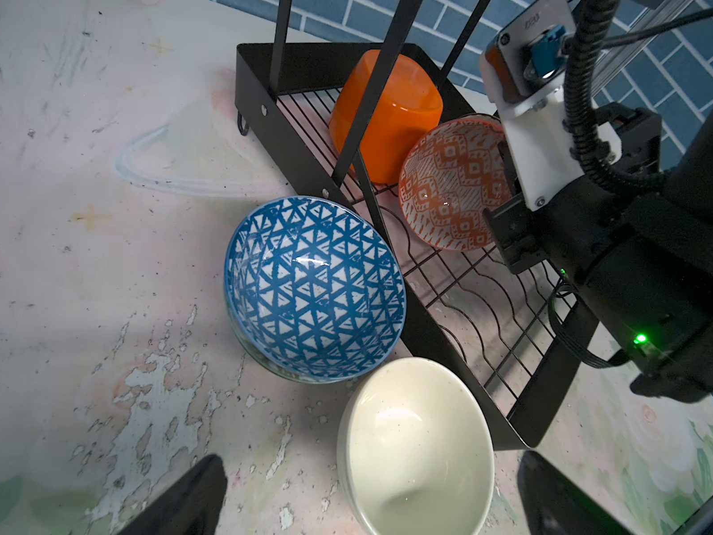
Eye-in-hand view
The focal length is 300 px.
pixel [395, 321] z-depth: 8.0 inches
pixel [696, 164] z-depth: 3.9 inches
pixel [23, 49] z-depth: 11.7 inches
pixel [444, 26] z-depth: 21.4 inches
pixel [297, 262] z-depth: 9.3 inches
pixel [532, 23] z-depth: 5.5 inches
